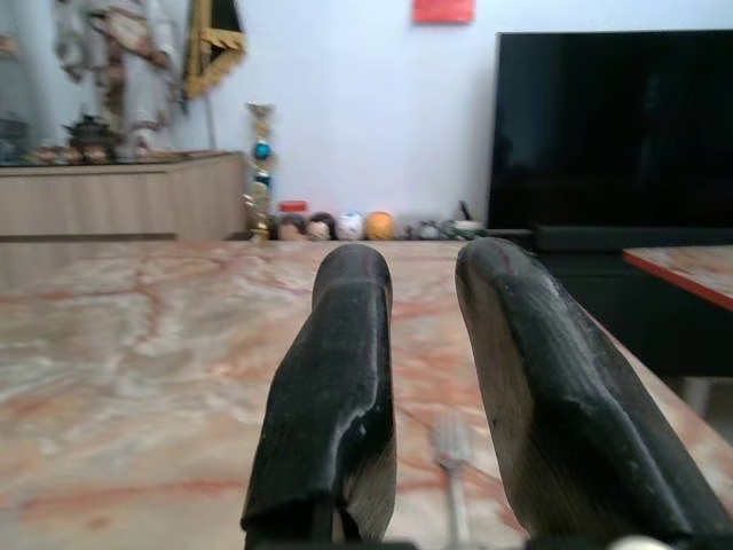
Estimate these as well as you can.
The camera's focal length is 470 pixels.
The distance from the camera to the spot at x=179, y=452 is 35.2 cm.
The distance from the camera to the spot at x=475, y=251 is 9.6 cm.
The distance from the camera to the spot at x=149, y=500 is 30.7 cm.
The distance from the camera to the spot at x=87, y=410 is 40.6 cm.
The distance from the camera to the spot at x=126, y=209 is 112.5 cm.
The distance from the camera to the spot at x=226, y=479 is 32.4 cm.
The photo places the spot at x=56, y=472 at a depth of 33.3 cm.
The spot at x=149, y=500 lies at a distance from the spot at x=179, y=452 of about 4.8 cm.
